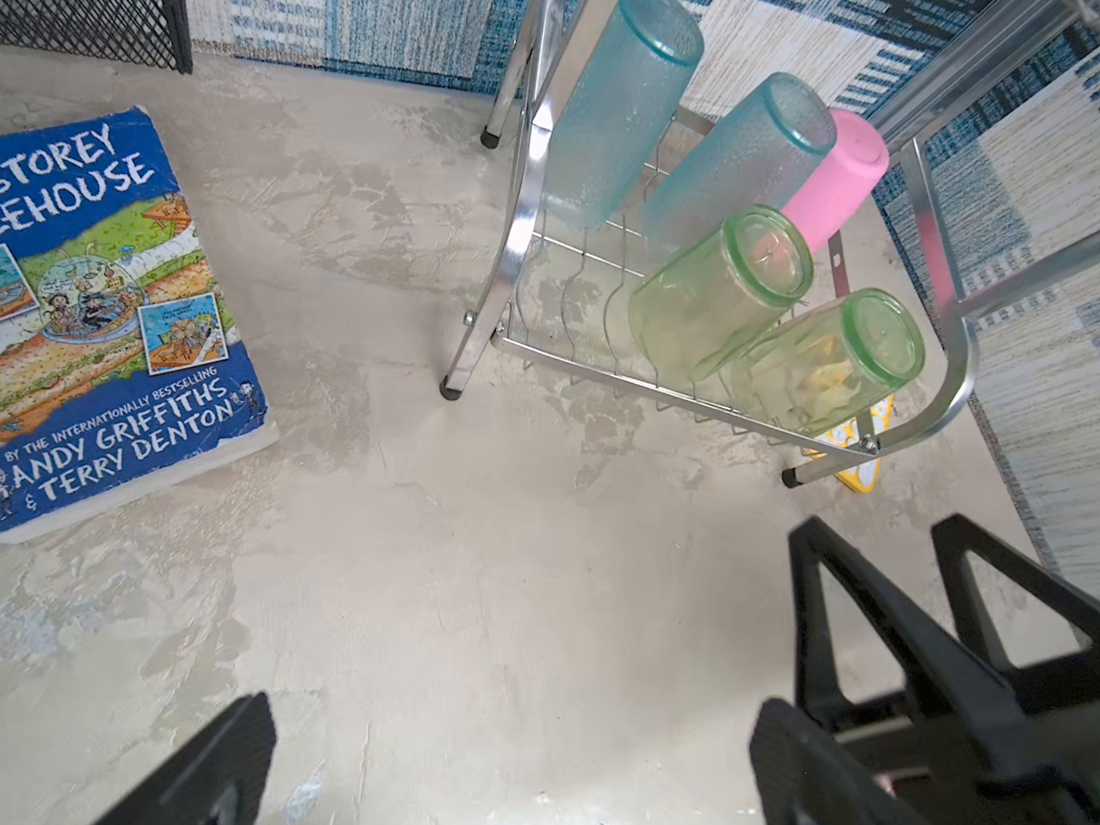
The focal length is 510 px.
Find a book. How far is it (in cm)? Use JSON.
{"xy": [98, 386], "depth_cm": 25.6}
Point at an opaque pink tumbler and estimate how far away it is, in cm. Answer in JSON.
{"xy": [850, 172], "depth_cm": 34.3}
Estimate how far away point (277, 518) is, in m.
0.29
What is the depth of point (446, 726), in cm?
29.1
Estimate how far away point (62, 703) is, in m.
0.24
